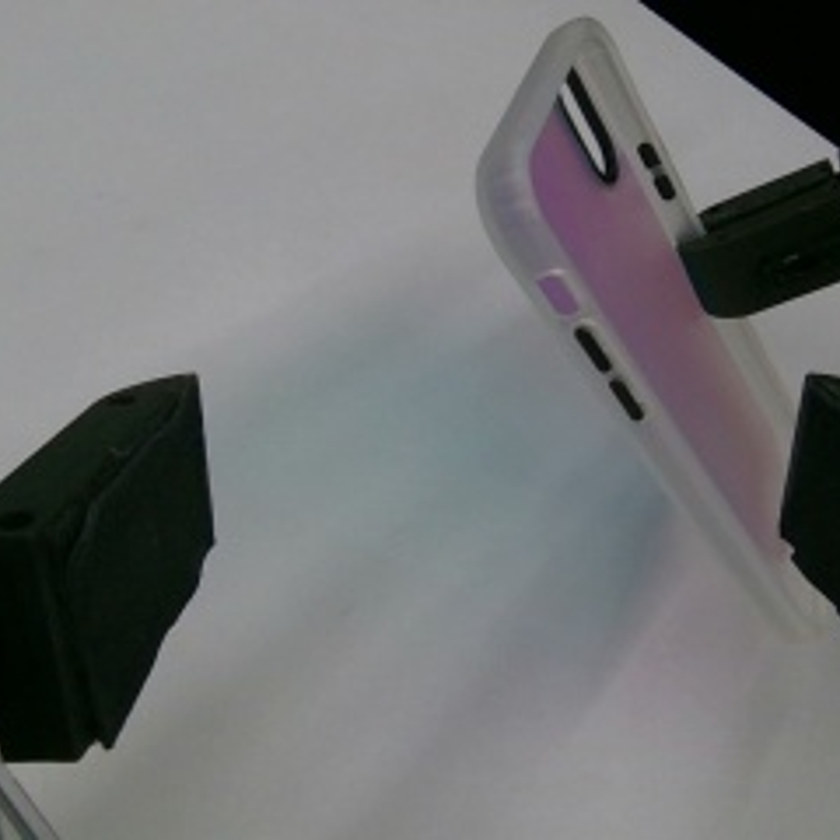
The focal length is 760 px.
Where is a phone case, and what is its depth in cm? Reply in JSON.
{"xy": [582, 201], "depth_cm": 15.5}
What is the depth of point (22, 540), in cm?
6.4
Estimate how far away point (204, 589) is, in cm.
21.1
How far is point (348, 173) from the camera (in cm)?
33.1
